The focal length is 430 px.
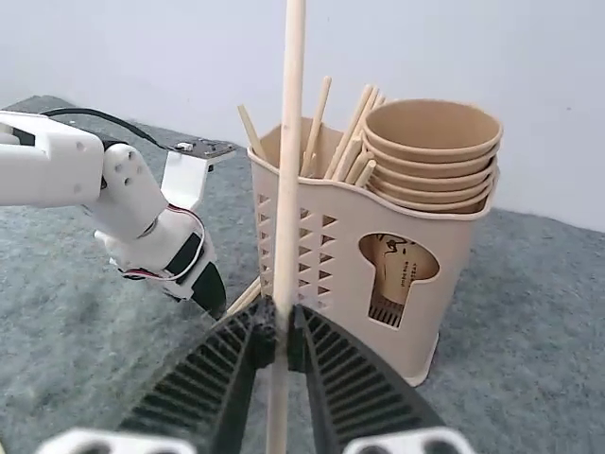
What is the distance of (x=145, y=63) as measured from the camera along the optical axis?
0.595 m

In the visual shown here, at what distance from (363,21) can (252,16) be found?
0.427 ft

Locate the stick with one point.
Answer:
(290, 143)

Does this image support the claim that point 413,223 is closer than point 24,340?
Yes

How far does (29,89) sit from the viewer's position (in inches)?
28.11

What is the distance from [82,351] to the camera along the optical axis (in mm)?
359

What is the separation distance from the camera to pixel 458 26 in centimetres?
43.0

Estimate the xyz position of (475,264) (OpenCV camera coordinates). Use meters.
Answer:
(0.174, 0.039, 0.427)

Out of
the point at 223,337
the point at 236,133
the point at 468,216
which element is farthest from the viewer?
the point at 236,133

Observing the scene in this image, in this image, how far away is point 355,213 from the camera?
0.257 meters

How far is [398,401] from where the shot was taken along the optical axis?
88 mm

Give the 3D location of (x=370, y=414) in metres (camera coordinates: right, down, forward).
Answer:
(0.014, 0.037, 0.085)

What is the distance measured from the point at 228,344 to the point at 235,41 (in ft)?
1.617

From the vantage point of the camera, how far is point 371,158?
23.7 centimetres

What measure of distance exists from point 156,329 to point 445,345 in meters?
0.244

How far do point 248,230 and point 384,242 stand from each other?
0.805 ft

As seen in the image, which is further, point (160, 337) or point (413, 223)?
point (160, 337)

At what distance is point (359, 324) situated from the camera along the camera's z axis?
325mm
